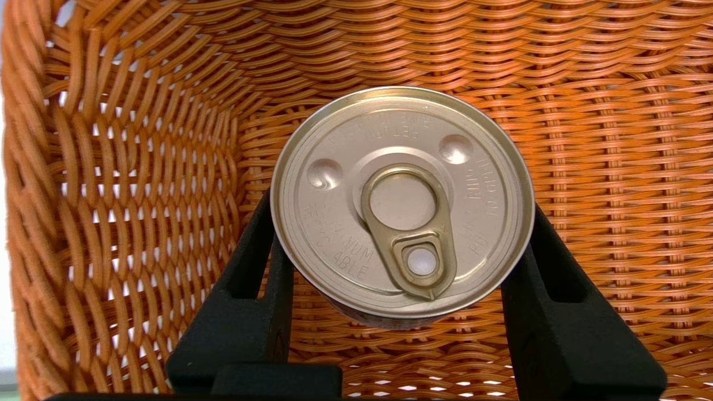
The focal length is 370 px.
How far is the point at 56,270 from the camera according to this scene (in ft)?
0.35

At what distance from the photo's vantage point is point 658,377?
0.217 feet

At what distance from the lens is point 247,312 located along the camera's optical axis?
80 mm

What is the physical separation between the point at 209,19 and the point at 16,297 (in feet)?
0.34

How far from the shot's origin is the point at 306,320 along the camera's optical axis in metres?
0.18

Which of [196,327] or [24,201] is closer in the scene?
[196,327]

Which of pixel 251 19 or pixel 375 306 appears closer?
pixel 375 306

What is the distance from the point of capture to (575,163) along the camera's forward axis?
0.558 ft

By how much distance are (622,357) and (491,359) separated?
104 mm

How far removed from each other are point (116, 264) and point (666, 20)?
219 mm

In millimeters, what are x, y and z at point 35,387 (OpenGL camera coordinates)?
(-90, -52, -104)

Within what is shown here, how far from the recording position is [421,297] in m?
0.09

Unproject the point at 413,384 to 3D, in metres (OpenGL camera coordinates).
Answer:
(0.024, -0.079, -0.160)

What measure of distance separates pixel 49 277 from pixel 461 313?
154 millimetres

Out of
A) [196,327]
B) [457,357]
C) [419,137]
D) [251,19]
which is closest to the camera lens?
[196,327]

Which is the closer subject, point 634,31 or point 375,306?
point 375,306

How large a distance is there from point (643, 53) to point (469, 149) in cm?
12.2

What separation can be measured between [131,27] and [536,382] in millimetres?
156

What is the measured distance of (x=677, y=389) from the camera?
14.3 centimetres

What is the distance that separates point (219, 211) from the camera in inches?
6.79

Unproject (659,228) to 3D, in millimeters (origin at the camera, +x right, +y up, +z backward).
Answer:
(135, -13, -164)

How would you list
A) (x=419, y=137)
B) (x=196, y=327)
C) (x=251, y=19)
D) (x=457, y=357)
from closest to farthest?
(x=196, y=327)
(x=419, y=137)
(x=251, y=19)
(x=457, y=357)

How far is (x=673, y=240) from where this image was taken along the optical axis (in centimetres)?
16.3
